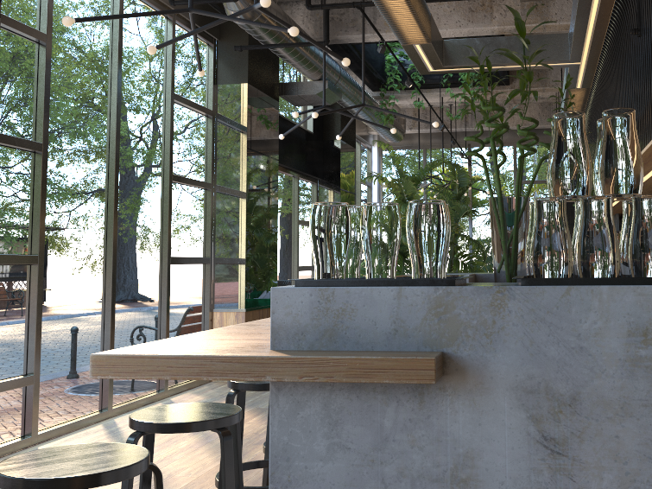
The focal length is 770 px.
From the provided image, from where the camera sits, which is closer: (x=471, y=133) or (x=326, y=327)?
(x=326, y=327)

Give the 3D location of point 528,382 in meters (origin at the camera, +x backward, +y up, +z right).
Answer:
(-1.73, -0.31, 0.46)

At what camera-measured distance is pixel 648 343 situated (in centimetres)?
166

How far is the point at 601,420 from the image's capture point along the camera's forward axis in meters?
1.69

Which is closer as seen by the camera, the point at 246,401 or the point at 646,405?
the point at 646,405

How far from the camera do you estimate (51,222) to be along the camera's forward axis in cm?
606

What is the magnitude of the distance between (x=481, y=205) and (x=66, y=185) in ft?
36.5

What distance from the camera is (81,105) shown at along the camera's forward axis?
6.40m

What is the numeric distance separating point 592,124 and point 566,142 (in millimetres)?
9482

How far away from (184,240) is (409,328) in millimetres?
6548

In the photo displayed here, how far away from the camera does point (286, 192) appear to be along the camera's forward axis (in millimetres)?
11218

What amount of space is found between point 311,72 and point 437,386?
7621mm

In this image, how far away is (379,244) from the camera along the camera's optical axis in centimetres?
192

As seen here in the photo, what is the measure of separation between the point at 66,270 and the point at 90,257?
332mm

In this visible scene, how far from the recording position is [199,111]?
8357mm

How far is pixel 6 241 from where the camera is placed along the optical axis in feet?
18.3

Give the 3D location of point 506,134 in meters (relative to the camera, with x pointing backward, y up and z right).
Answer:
(-15.78, 2.32, 3.79)

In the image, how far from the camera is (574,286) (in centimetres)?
171

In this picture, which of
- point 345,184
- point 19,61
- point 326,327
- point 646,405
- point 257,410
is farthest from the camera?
point 345,184

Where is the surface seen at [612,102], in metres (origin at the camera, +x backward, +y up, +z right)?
(-7.65, 1.48, 2.98)

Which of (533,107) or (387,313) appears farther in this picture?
(533,107)

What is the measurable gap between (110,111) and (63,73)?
685mm

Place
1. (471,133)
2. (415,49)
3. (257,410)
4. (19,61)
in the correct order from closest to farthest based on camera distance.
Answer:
(415,49), (19,61), (257,410), (471,133)
